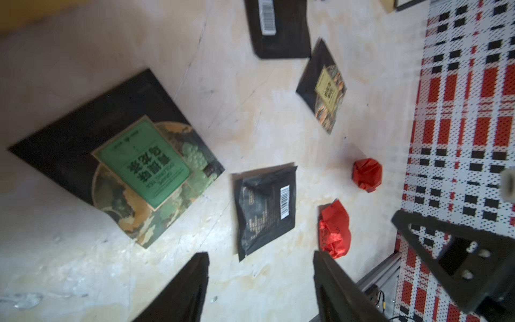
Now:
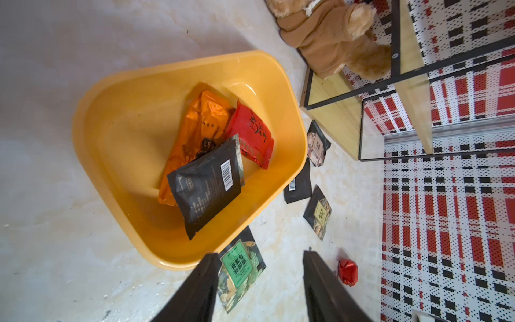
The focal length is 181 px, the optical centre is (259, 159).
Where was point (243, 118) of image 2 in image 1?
out of view
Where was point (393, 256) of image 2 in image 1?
[421, 158]
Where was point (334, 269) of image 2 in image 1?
[346, 172]
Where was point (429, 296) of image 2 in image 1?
[463, 197]
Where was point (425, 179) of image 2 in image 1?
[490, 45]
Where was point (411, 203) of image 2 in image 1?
[458, 87]
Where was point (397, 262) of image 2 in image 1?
[426, 163]
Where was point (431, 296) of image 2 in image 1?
[466, 196]
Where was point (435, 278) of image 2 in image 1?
[477, 175]
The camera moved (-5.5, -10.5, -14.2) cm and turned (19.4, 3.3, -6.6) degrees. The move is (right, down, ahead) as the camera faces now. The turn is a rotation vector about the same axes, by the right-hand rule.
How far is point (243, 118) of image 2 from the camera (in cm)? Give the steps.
Same point in image 1: out of view, so can't triangulate
Estimated depth ≈ 24.3 cm
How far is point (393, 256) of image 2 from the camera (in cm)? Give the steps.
Same point in image 1: (421, 158)
Lens distortion: small, but non-square pixels can throw off triangulation
Estimated depth ≈ 68.1 cm
